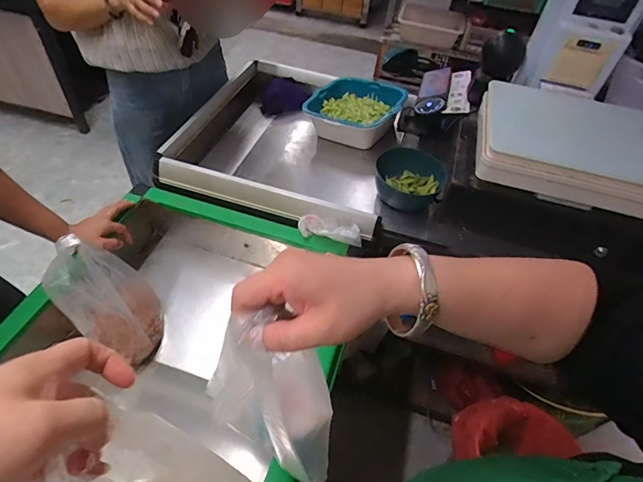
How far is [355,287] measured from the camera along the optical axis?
256 mm

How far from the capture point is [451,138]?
1070 mm

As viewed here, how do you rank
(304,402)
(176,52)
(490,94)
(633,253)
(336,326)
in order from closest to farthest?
1. (336,326)
2. (304,402)
3. (633,253)
4. (490,94)
5. (176,52)

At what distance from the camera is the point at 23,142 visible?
214.3cm

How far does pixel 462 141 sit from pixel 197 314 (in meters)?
0.71

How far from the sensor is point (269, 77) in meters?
1.27

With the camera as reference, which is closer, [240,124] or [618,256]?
[618,256]

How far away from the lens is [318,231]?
0.81m

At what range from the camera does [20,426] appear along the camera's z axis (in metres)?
0.18

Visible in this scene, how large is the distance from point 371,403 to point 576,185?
1.08 meters

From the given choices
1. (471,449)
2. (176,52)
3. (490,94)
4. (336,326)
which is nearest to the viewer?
(336,326)

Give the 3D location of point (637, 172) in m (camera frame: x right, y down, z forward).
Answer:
(0.814, -0.176, 1.039)

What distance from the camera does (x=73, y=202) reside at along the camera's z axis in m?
2.13

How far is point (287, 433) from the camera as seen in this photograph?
410 mm

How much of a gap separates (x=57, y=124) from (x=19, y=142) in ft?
1.20

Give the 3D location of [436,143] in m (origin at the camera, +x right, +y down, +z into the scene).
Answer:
(0.321, -0.273, 1.125)

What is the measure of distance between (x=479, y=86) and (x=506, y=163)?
35.6 centimetres

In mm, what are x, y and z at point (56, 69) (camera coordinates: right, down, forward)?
(-1428, -927, 2174)

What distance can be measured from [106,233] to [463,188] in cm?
70.2

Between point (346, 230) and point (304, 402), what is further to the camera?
point (346, 230)

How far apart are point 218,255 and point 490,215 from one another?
60.4cm

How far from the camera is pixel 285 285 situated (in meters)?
0.26
